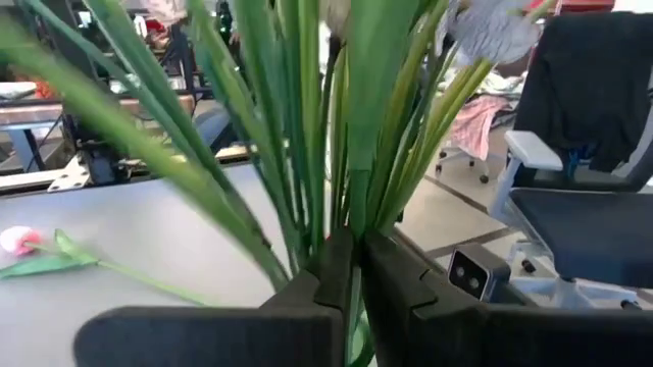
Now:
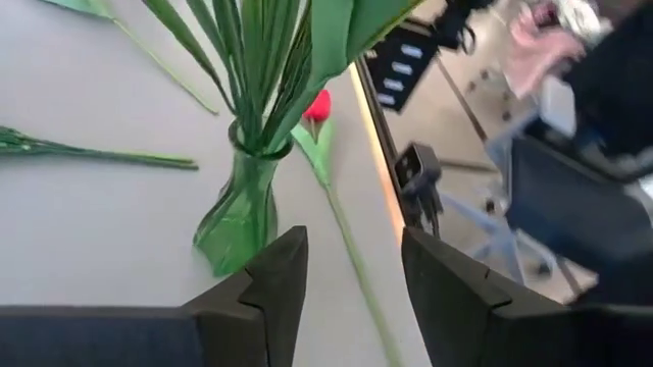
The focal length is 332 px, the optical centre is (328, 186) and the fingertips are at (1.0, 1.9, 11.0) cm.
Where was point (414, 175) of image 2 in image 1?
[484, 283]
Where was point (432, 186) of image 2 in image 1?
[507, 285]
